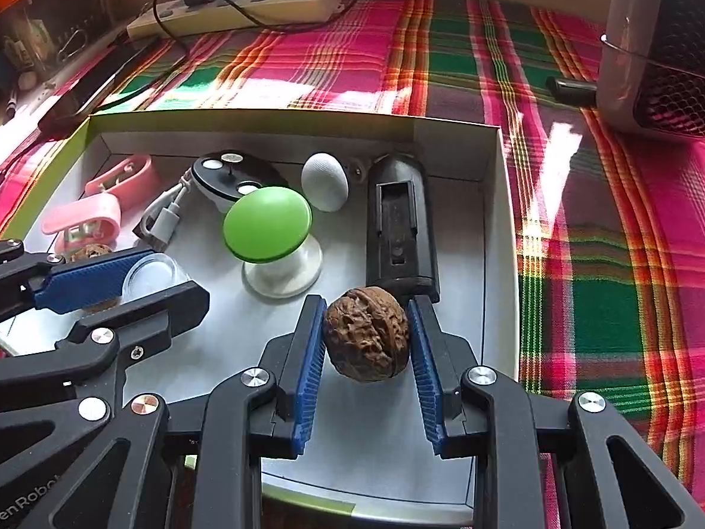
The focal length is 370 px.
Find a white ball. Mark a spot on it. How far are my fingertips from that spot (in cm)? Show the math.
Where the fingertips would meet: at (365, 315), depth ≈ 12.9 cm
White ball: at (324, 182), depth ≈ 15.2 cm
Ahead = object depth - fingertip depth = 15.2 - 12.9 = 2.3 cm
Right of the fingertips ≈ -1.7 cm
Down from the fingertips ≈ -5.0 cm
Distance = sqrt(ahead^2 + right^2 + down^2) = sqrt(2.3^2 + (-1.7)^2 + (-5.0)^2) = 5.8 cm
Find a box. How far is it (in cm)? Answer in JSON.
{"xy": [367, 462], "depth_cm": 10.2}
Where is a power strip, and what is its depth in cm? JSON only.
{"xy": [300, 1], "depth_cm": 30.0}
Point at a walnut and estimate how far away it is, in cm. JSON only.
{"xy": [367, 327], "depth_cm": 10.1}
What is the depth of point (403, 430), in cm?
10.9
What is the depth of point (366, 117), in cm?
15.8
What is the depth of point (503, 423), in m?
0.06
